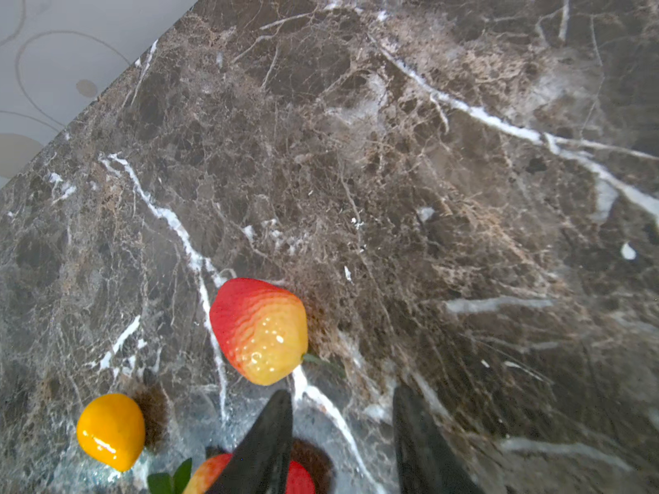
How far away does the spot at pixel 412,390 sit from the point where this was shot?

12.4 centimeters.

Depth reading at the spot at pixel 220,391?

15.5 centimeters.

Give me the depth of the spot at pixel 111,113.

26.0 centimeters.

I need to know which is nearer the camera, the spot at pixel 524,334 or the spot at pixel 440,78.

The spot at pixel 524,334.

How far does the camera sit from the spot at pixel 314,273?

15.4 centimeters.

